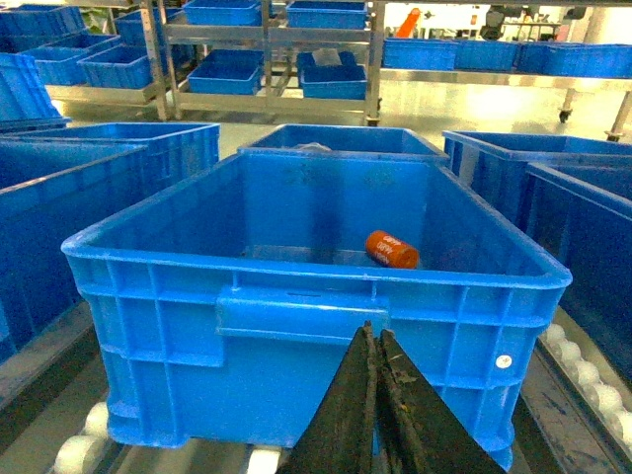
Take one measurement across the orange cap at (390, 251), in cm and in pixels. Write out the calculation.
Physical span ≈ 8.5 cm
Endpoints: (368, 240), (417, 265)
Span in pixels = sqrt((417 - 368)^2 + (265 - 240)^2) = 55 px
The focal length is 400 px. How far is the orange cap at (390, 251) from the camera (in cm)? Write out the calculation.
Distance = focal length * physical span / span in pixels = 400 * 8.5 / 55 = 61.8 cm
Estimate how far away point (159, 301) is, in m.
0.249
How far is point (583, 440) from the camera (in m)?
0.307
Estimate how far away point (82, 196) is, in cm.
49.4
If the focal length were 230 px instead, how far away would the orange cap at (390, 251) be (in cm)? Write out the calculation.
Distance = focal length * physical span / span in pixels = 230 * 8.5 / 55 = 35.5 cm
